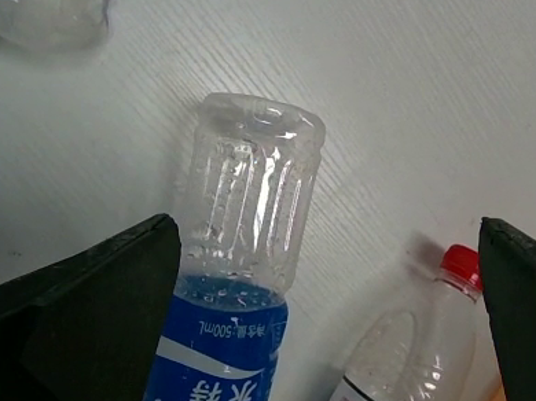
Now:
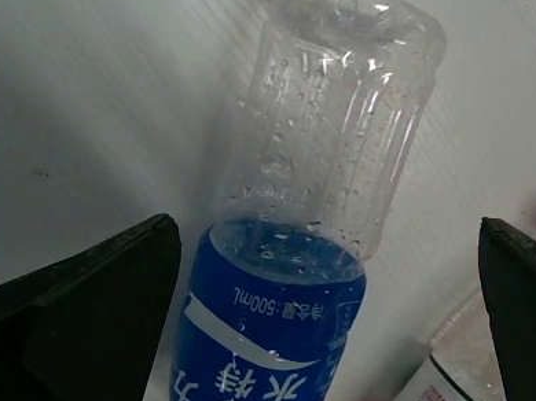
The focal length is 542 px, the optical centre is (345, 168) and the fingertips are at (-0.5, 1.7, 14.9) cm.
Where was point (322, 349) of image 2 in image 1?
[265, 360]
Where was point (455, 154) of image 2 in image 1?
[345, 210]
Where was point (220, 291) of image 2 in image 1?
[187, 328]
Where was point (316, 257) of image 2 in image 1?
[255, 292]
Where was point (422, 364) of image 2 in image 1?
[338, 384]
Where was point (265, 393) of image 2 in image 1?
[229, 399]
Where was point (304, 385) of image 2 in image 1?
[255, 389]
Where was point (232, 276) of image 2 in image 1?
[196, 313]
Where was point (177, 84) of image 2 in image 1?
[122, 176]
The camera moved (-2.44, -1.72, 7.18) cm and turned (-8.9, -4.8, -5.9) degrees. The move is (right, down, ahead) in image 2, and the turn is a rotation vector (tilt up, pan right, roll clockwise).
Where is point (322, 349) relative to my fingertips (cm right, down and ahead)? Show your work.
In image 1: (265, 360)
Lens distortion: small
With the camera's turn undone = (265, 360) rotated by (8.9, 4.8, 5.9) degrees = (299, 262)
Shift in y = 262 − 349 = -87 px
Pixels from centre = 262 − 168 = 94 px
Depth = (focal length × move down − pixels from centre × move ahead) ÷ shift = (542 × (-1.72) − 94 × 7.18) ÷ (-87) = (-932.24 − 674.92) ÷ (-87) = -1607.16 ÷ (-87) = 18.5 cm
Right of the camera = (x − centre x) × depth ÷ focal length = (322 − 345) × 18.5 ÷ 542 = -0.8 cm
Down from the camera = (y − centre y) × depth ÷ focal length = (349 − 168) × 18.5 ÷ 542 = 6.2 cm
Offset = (right, down, depth) − fingertips = (-0.8, 6.2, 18.5) − (-0.5, 1.7, 14.9) = (-0.3, 4.5, 3.6) cm
Would the fingertips close on that exact spot? no
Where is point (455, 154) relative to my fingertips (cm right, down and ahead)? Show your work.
In image 1: (345, 210)
Lens distortion: small
With the camera's turn undone = (345, 210) rotated by (8.9, 4.8, 5.9) degrees = (391, 128)
Shift in x = 391 − 455 = -64 px
Pixels from centre = 391 − 345 = 46 px
Depth = (focal length × move right − pixels from centre × move ahead) ÷ shift = (542 × (-2.44) − 46 × 7.18) ÷ (-64) = (-1322.48 − 330.28) ÷ (-64) = -1652.76 ÷ (-64) = 25.8 cm
Right of the camera = (x − centre x) × depth ÷ focal length = (455 − 345) × 25.8 ÷ 542 = 5.2 cm
Down from the camera = (y − centre y) × depth ÷ focal length = (154 − 168) × 25.8 ÷ 542 = -0.7 cm
Offset = (right, down, depth) − fingertips = (5.2, -0.7, 25.8) − (-0.5, 1.7, 14.9) = (5.7, -2.4, 10.9) cm
Would the fingertips close on that exact spot? no
